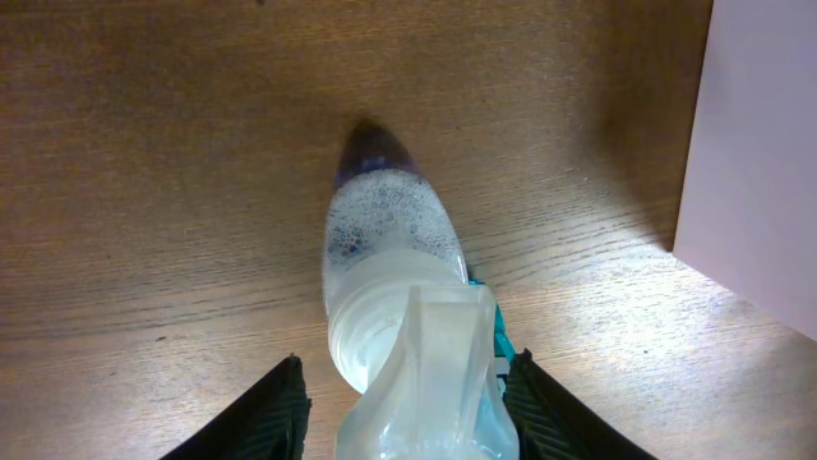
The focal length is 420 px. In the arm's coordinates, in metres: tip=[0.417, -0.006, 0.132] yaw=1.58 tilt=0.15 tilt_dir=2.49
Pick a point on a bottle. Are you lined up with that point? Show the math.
Bottle: at (443, 320)
Spot straight below the gripper: (405, 377)
Gap right in the picture ~ 0.005 m
Gap up in the picture ~ 0.023 m
Picture right, in the arm's axes = (cos(yaw), sin(yaw)) = (cos(1.58), sin(1.58)) = (-0.009, 1.000)
Picture up, in the arm's axes = (-sin(yaw), cos(yaw)) = (-1.000, -0.009)
Move = gap right * picture right + gap up * picture up = 0.005 * (-0.009, 1.000) + 0.023 * (-1.000, -0.009) = (-0.023, 0.005) m
Target = tip + move = (0.417, -0.006) + (-0.023, 0.005) = (0.394, -0.001) m
Length of the move = sqrt((-0.023)**2 + 0.005**2) = 0.024 m
Lined up (within 0.02 m)? 0.024 >= 0.02, so no
